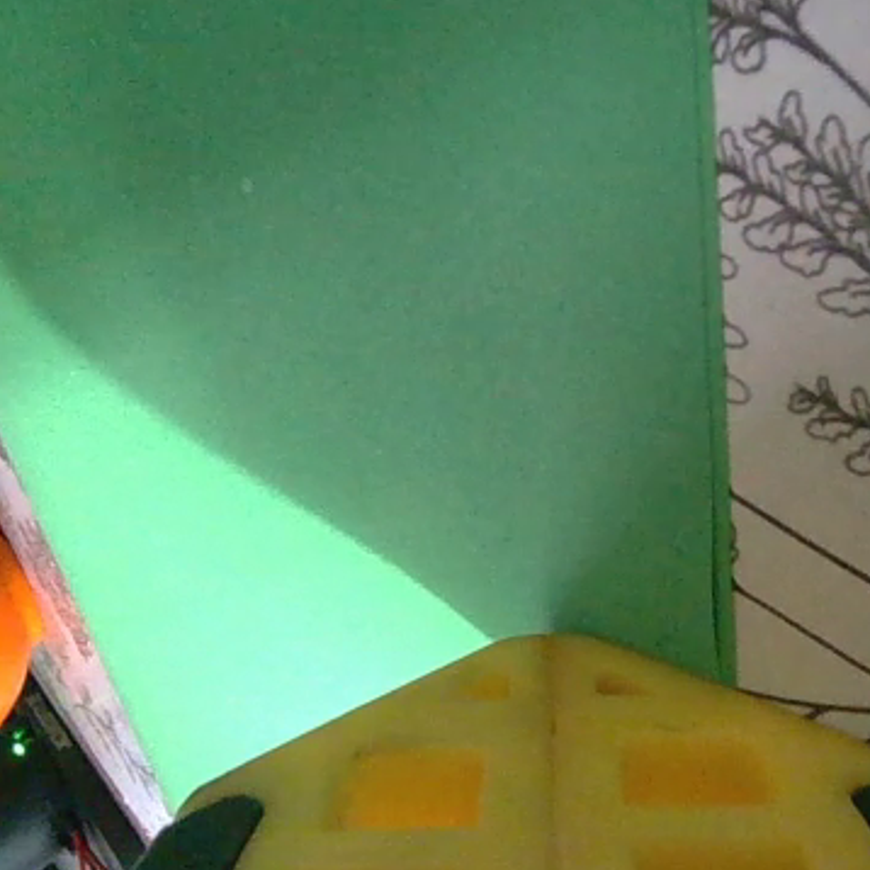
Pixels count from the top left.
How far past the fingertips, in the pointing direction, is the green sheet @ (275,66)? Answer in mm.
Approx. 18 mm.
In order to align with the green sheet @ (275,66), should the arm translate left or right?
Left, I think.
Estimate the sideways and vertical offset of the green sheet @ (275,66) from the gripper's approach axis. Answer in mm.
Move the gripper 25 mm left and 56 mm up.
